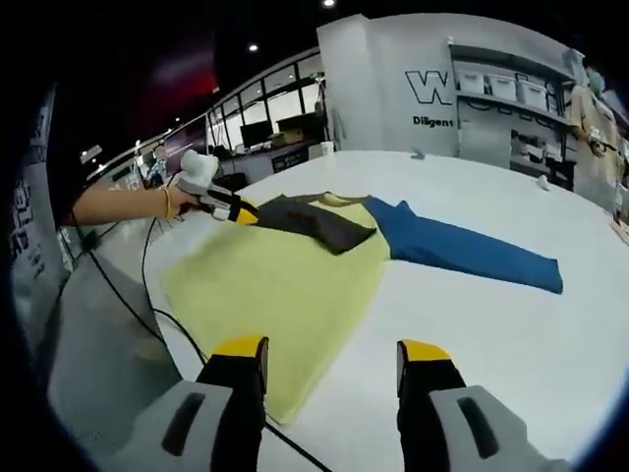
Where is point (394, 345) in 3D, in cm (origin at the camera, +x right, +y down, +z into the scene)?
(6.8, 9.9, 18.0)

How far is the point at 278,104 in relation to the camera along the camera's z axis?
356.3cm

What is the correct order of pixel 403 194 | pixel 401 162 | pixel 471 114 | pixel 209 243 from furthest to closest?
pixel 471 114
pixel 401 162
pixel 403 194
pixel 209 243

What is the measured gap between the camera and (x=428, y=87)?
176.3cm

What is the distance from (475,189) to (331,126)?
2.37 metres

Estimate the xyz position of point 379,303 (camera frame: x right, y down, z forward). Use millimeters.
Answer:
(63, 67, 229)

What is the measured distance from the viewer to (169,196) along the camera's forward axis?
0.30 metres

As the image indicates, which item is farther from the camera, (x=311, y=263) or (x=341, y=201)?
(x=341, y=201)

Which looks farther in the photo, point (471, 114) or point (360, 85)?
point (360, 85)

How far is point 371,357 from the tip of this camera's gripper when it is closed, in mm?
77

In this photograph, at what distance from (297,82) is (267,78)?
84.6 cm

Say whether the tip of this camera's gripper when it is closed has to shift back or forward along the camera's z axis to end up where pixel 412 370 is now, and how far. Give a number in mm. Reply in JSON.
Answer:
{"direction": "back", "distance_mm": 56}

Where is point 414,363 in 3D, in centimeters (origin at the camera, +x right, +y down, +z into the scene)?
(4.0, 5.3, 7.7)

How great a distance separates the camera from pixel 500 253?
0.25m

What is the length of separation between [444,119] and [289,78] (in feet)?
9.99

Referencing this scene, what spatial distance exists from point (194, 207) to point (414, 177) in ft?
2.01

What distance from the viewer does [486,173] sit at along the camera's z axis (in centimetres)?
59.9

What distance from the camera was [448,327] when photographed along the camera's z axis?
0.18 metres

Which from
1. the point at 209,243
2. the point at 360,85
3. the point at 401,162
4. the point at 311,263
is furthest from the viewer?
the point at 360,85

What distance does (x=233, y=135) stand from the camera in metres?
4.62

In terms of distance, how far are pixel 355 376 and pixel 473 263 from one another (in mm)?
226

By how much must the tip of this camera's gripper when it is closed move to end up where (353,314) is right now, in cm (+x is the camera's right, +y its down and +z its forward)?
(2.0, 2.1, 9.3)

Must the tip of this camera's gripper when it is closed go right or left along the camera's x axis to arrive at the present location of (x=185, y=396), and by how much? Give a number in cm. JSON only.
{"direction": "left", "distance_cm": 5.9}

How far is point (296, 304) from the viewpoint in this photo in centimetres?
24.4

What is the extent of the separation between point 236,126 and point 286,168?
11.563 ft

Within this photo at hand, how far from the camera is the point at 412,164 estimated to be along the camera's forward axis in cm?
74.2

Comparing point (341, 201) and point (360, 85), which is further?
point (360, 85)
